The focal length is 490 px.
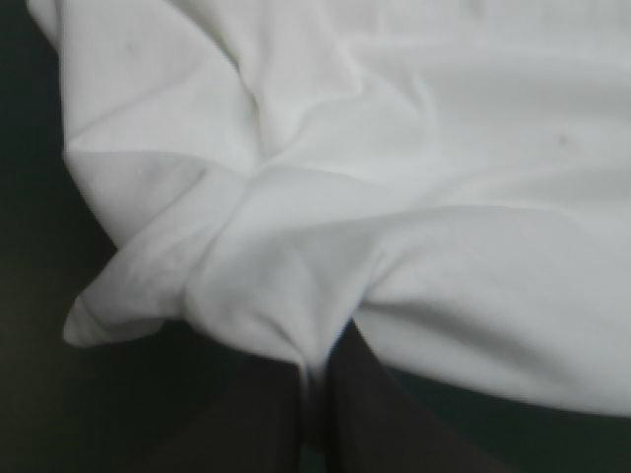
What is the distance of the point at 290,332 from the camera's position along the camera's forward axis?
99 mm

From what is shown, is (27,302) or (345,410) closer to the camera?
(345,410)

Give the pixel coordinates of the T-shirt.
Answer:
(375,197)

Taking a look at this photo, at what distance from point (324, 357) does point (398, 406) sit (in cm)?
2.1

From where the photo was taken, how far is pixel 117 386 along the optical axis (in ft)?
0.745

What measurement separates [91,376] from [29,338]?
1.27 inches

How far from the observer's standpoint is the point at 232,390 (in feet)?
0.263

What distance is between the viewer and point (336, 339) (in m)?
0.097

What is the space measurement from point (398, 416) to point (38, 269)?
20.3cm

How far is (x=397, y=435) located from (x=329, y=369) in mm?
23

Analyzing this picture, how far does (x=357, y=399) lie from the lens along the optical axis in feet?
0.253

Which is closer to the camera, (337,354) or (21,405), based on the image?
(337,354)

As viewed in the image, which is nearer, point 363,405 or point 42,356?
point 363,405

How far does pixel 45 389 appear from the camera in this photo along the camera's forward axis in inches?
8.77

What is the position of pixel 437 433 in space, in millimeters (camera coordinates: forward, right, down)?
(68, 17, 30)

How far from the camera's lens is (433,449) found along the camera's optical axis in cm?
6.3

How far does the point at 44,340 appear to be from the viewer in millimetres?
223

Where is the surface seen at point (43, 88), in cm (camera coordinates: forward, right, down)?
(22.2, -12.0, -5.6)
